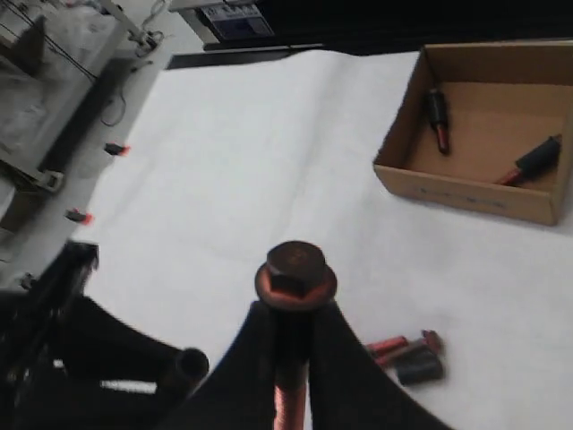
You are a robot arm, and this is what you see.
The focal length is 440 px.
Query: In this picture, how far from the camera is the long copper-coloured bolt located at 295,273?
A: 22 centimetres
B: 14 centimetres
C: 9 centimetres
D: 6 centimetres
Result: C
Query: what depth is the surface at 257,264 at
A: 276 centimetres
B: 86 centimetres
C: 154 centimetres
D: 48 centimetres
Result: D
Query: What distance separates the surface at 411,229 from the surface at 533,94?
A: 10 centimetres
B: 17 centimetres
C: 45 centimetres
D: 28 centimetres
Result: B
Query: Pick the farther one: the surface at 225,373 or the surface at 167,275.
A: the surface at 167,275
B: the surface at 225,373
Result: A
Query: The surface at 533,94 is how far from the camera?
A: 22 centimetres
B: 77 centimetres
C: 41 centimetres
Result: C
